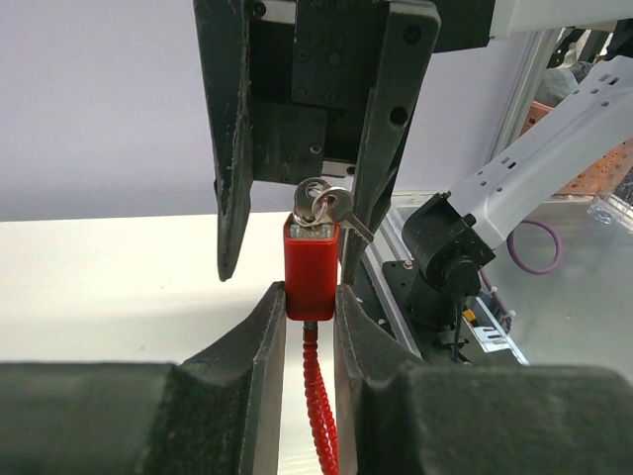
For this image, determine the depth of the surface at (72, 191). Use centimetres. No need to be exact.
~62 cm
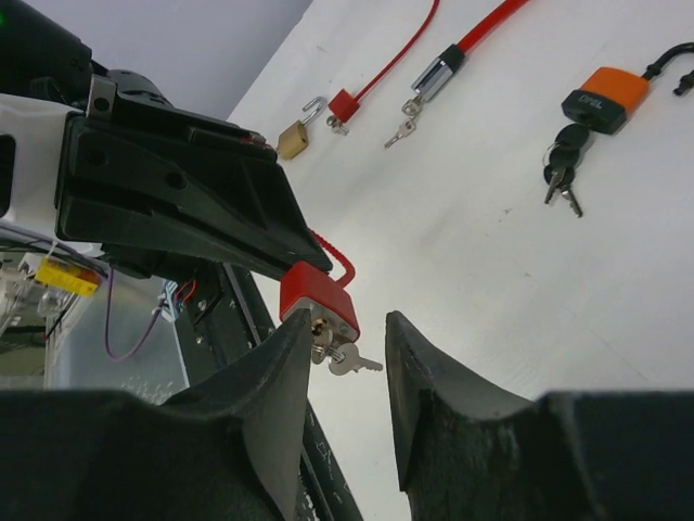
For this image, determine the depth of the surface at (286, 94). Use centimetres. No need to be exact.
~66 cm
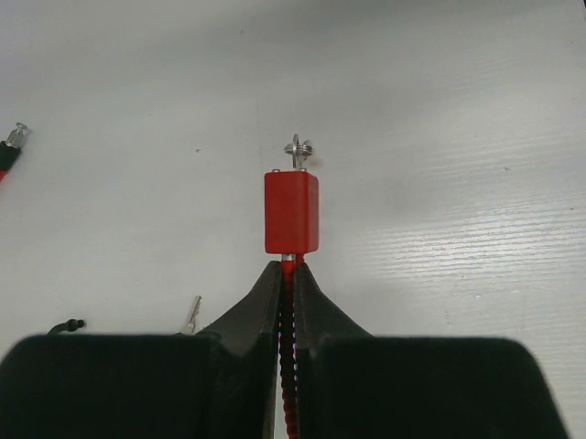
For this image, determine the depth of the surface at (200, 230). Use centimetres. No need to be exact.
~28 cm
